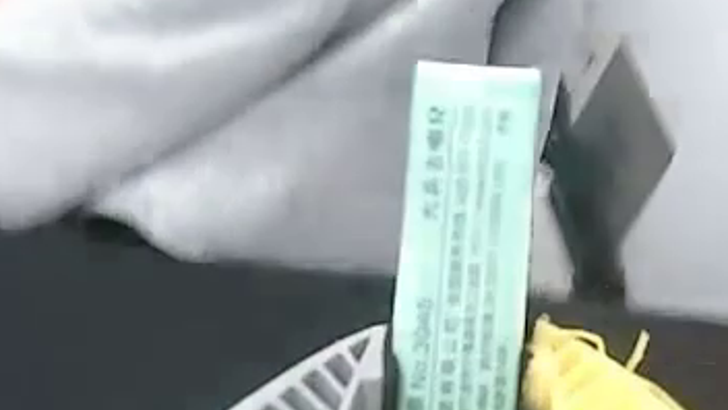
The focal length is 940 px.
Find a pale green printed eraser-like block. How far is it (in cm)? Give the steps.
Pixel: (466, 284)
Edge pixels: (394, 310), (524, 320)
Apparent span = sqrt((524 - 394)**2 + (320 - 310)**2) = 130 px
Real span ~ 1.6 cm
Distance from the camera = focal length * real span / apparent span = 940 * 1.6 / 130 = 11.6 cm
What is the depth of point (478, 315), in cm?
11.8
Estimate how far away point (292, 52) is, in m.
0.556
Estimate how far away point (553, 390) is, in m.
0.109
